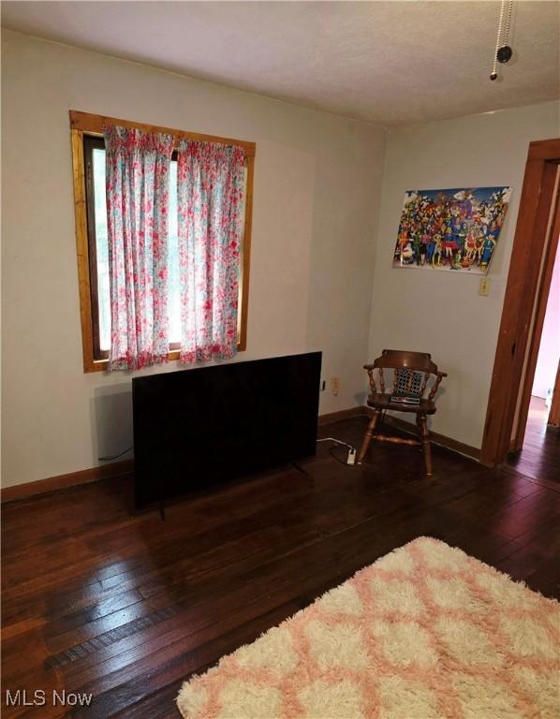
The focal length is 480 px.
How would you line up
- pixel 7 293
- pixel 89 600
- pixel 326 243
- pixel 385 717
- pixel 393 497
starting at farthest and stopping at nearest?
pixel 326 243
pixel 393 497
pixel 7 293
pixel 89 600
pixel 385 717

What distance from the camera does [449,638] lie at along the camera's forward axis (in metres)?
1.96

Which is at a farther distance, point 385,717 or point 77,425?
point 77,425

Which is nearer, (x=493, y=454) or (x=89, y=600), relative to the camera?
(x=89, y=600)

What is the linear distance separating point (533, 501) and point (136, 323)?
273 centimetres

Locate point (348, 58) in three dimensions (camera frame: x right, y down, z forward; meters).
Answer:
(0.34, -1.48, 2.38)

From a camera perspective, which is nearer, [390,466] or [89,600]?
[89,600]

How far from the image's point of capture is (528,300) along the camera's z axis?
331 cm

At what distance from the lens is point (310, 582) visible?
2.25m

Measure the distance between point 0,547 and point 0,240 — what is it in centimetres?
153

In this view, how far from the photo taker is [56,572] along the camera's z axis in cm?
224

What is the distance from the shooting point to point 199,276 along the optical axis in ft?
10.2

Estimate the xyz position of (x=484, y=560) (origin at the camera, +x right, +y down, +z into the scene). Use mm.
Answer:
(1048, 1029, 2475)

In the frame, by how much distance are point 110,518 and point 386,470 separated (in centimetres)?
183

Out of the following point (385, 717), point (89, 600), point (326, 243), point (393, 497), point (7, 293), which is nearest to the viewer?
point (385, 717)

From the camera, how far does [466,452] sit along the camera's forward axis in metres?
3.67

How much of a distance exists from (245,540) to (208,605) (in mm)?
484

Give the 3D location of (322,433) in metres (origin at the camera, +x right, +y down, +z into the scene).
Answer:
(0.35, 0.61, 3.98)

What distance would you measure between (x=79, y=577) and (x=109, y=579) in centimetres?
14

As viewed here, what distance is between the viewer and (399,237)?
395 centimetres

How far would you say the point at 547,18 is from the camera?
1.88 meters

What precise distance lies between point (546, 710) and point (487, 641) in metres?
0.30

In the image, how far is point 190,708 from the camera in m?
1.62
